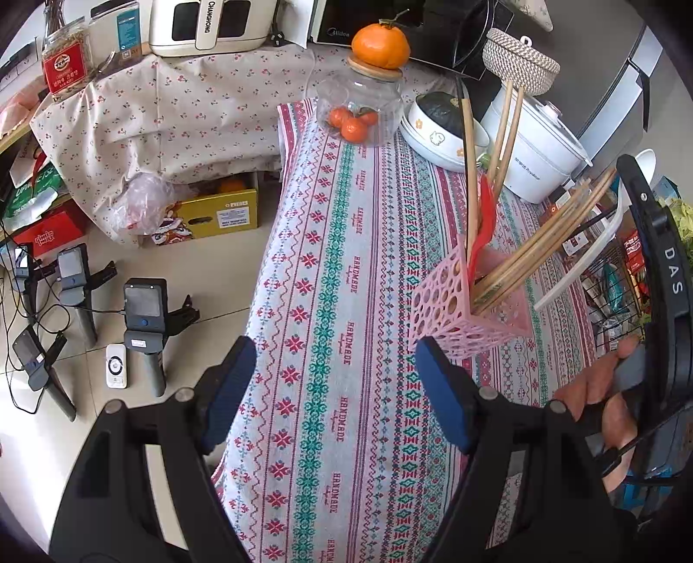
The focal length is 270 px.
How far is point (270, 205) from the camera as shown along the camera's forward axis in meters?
0.662

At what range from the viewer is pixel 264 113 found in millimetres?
434

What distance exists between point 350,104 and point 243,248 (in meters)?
0.402

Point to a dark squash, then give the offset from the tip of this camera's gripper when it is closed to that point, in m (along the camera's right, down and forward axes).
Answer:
[442, 110], offset (0.166, -0.285, 0.202)

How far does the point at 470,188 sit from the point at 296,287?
0.174 m

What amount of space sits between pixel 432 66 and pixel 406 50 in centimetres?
30.0

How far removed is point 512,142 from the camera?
137 millimetres

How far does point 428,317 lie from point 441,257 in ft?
0.380

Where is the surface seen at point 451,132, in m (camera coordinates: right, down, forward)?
(0.180, -0.216, 0.343)

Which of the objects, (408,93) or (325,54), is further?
(408,93)

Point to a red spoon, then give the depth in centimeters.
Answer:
(483, 225), 14.7 centimeters

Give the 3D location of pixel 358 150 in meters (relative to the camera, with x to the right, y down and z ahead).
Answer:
(0.036, -0.183, 0.371)

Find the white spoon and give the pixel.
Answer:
(581, 269)

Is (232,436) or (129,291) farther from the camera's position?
(129,291)

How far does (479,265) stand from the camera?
0.212 meters

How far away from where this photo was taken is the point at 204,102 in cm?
35.8

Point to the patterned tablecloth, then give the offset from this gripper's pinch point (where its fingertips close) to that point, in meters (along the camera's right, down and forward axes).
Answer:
(347, 303), offset (0.012, -0.005, 0.126)

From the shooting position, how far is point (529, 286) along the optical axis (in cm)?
33.4

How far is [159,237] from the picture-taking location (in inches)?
20.67

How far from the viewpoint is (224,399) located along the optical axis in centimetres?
7.5

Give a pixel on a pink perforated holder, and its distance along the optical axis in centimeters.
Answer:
(451,303), 18.9 centimeters

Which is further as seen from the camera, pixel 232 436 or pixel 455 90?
pixel 455 90
